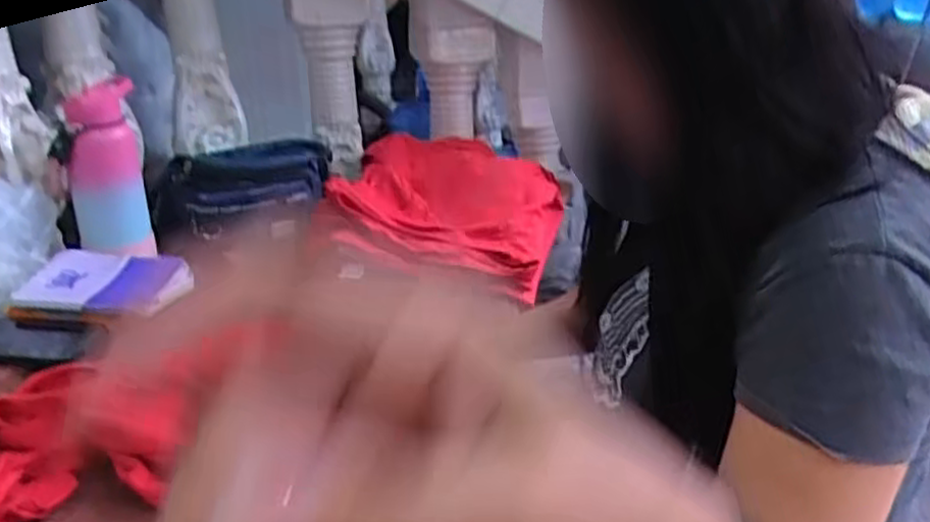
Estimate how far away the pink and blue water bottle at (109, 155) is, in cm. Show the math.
Opposite edges: (94, 85), (119, 254)
Real size: about 23.1 cm
Size in pixels = sqrt((119 - 94)^2 + (254 - 85)^2) = 171 px
Focal length: about 770 px
Depth = focal length * real size / size in pixels = 770 * 23.1 / 171 = 104.0 cm
